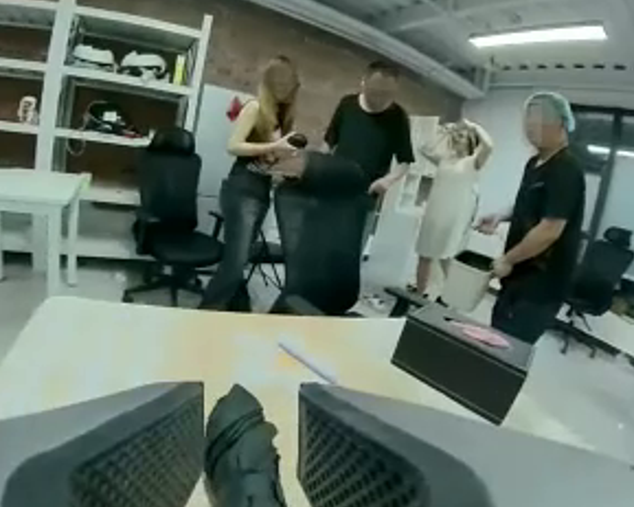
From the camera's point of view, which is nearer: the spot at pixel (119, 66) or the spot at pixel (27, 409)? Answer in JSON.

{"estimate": "spot at pixel (27, 409)"}

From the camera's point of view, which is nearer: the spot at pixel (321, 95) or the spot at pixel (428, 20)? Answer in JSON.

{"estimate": "spot at pixel (428, 20)"}

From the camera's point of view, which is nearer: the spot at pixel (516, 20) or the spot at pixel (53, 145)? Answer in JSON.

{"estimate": "spot at pixel (53, 145)"}

